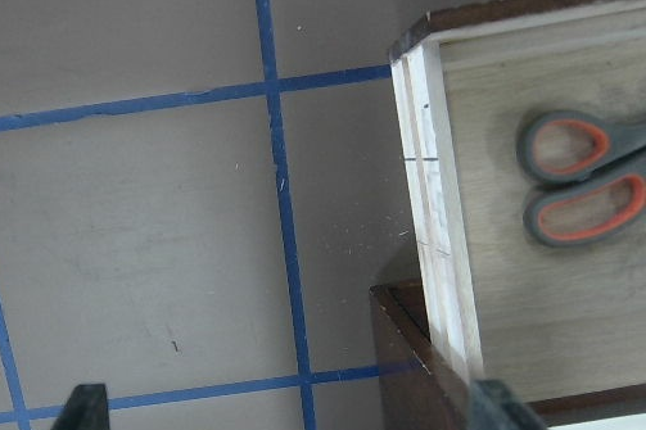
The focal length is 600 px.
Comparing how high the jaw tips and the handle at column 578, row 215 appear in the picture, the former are lower.
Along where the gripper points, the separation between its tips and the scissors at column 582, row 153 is 195 mm.
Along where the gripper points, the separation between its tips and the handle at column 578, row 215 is 192 mm.
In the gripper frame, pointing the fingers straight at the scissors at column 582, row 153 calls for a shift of 173 mm right and 51 mm up.
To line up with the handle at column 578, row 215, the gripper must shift right.
